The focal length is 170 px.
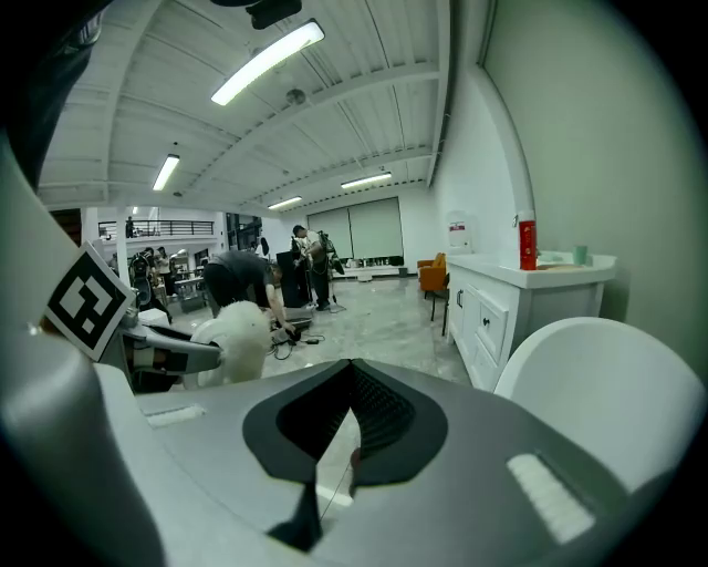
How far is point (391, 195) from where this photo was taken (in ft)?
13.332

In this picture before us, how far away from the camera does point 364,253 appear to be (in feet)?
15.115

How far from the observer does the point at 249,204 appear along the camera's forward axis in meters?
3.913

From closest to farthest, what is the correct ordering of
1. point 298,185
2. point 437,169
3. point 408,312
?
point 408,312 → point 437,169 → point 298,185

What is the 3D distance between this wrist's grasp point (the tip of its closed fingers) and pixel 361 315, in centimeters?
222.8

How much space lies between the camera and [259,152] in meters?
2.158

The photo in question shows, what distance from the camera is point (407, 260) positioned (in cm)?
438.9

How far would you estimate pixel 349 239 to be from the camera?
462.2 centimetres

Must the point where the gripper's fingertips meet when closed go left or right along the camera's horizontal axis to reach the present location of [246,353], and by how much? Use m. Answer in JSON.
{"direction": "left", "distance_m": 0.115}

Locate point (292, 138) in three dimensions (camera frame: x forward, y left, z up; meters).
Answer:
(2.057, 0.953, 2.163)

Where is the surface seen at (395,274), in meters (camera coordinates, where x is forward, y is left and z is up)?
(4.621, -1.164, 0.127)

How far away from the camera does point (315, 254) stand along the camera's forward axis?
247.1cm

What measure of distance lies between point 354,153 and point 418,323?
10.364ft

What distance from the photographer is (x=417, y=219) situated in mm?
4044

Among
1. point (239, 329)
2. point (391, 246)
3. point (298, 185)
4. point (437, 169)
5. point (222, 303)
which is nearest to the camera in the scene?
point (239, 329)

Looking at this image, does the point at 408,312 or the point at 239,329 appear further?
the point at 408,312

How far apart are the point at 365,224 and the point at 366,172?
4.464ft

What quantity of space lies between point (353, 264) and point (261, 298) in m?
2.945

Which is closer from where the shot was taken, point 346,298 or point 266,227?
point 346,298

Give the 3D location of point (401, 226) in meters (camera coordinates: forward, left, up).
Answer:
(4.199, -1.231, 1.370)

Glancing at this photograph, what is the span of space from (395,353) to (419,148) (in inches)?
134.97

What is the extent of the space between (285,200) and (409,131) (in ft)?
10.788

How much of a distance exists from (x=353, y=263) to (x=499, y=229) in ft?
12.618

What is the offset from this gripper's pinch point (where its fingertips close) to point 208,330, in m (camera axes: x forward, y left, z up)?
(0.049, 0.165, -0.008)

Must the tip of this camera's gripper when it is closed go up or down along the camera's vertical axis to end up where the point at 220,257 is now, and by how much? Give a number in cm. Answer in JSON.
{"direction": "up", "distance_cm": 23.0}

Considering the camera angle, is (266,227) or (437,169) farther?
(266,227)

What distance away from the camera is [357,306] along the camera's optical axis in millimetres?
2687
